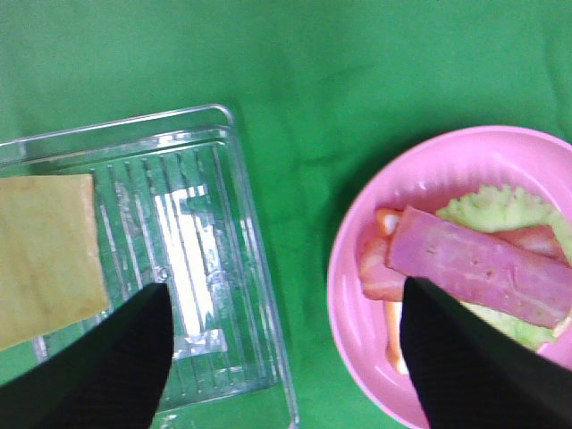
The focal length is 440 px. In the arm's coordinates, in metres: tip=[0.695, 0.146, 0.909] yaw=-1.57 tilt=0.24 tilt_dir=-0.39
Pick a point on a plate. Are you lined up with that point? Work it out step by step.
Plate: pixel (445, 167)
Where the gripper would land: (254, 205)
Error right in the image ≈ 0.127 m
Error up in the image ≈ 0.028 m
Image right, in the arm's axes = (cos(yaw), sin(yaw)) = (cos(-1.57), sin(-1.57)) = (0.001, -1.000)
Image up, in the arm's axes = (-sin(yaw), cos(yaw)) = (1.000, 0.001)
Move = error right × image right + error up × image up = 0.127 × (0.001, -1.000) + 0.028 × (1.000, 0.001) = (0.028, -0.127) m
Target = tip + move = (0.695, 0.146) + (0.028, -0.127) = (0.723, 0.019) m
Distance to move = √(0.028² + (-0.127)²) = 0.130 m
Lined up (within 0.02 m)? 0.130 ≥ 0.02, so no
